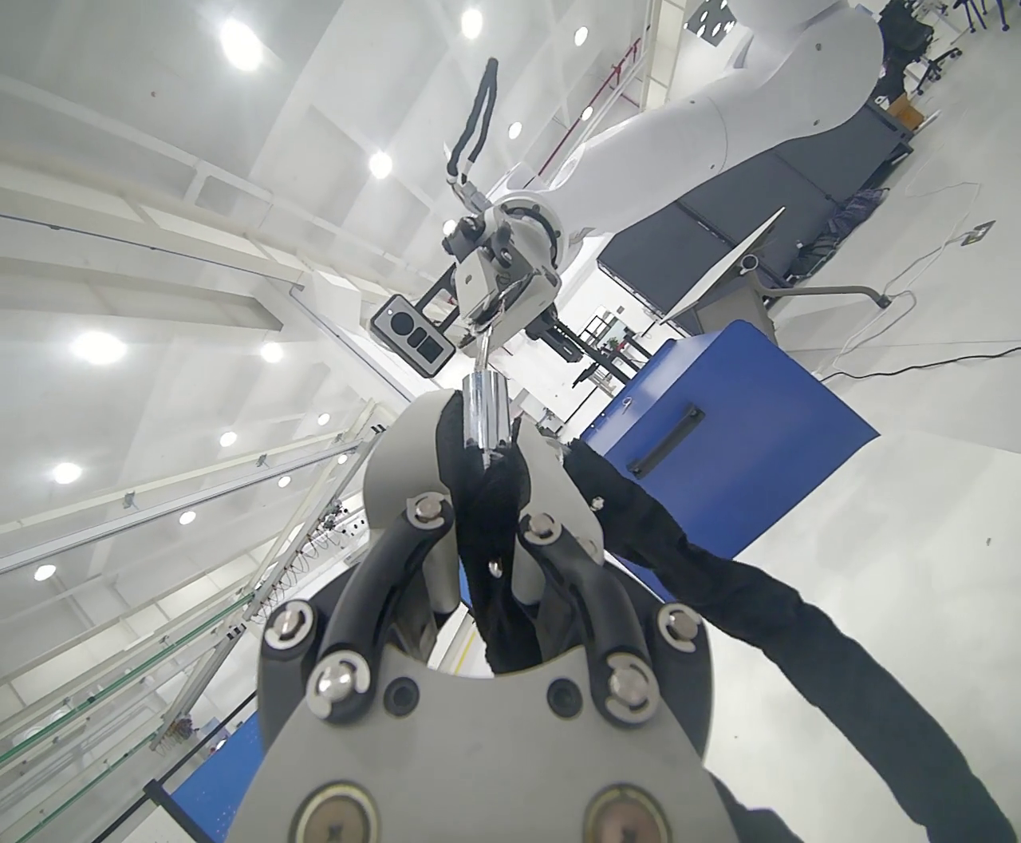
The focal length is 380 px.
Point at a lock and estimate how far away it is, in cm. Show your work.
Location: (488, 407)
Edge pixels: (463, 409), (509, 407)
Span in the image = √((509 - 463)² + (409 - 407)²) = 46 px
Real span ≈ 1.5 cm
Depth = focal length × real span / span in the image = 380 × 1.5 / 46 = 12.4 cm
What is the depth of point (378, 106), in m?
4.150
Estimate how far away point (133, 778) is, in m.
4.140
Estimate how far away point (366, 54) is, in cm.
364.9
